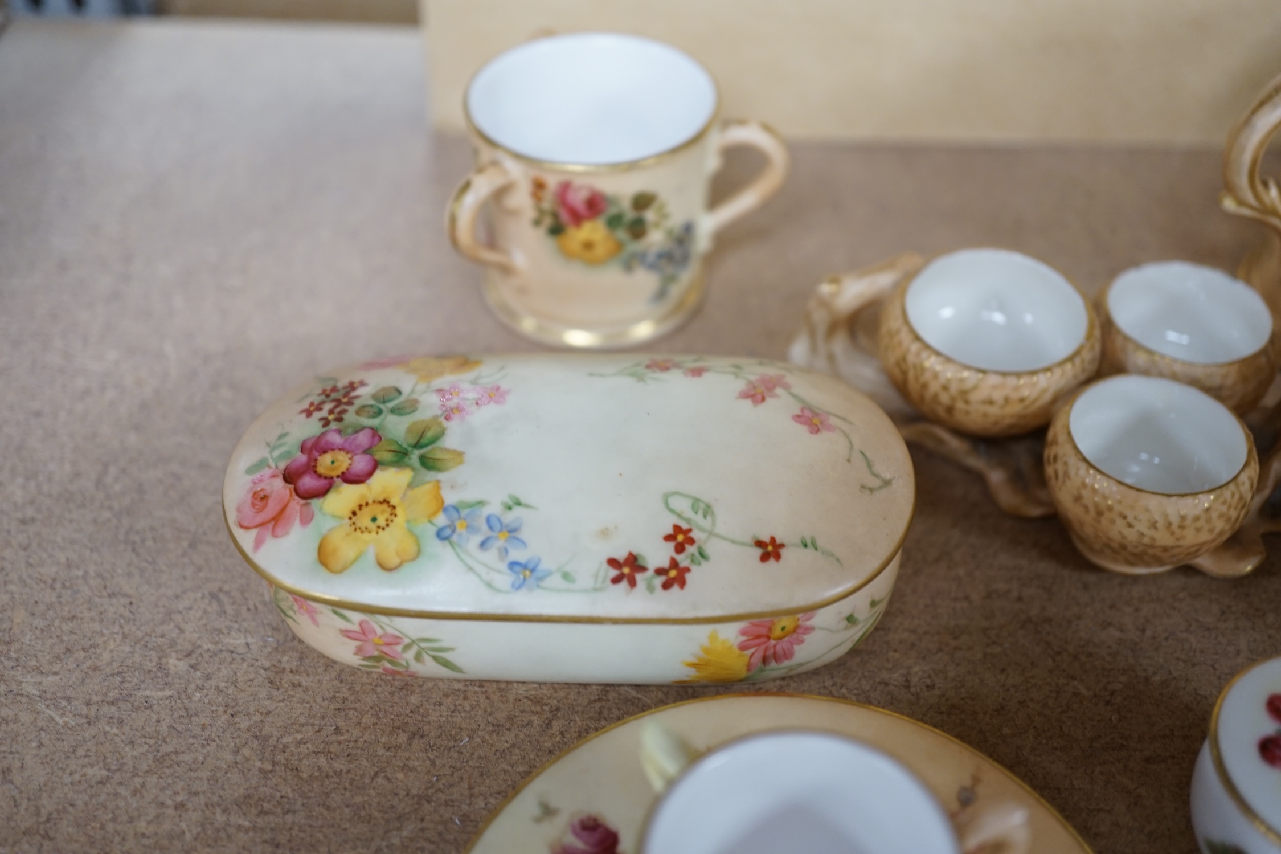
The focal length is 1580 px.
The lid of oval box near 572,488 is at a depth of 26.3 centimetres.
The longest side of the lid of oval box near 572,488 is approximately 11.5 centimetres.
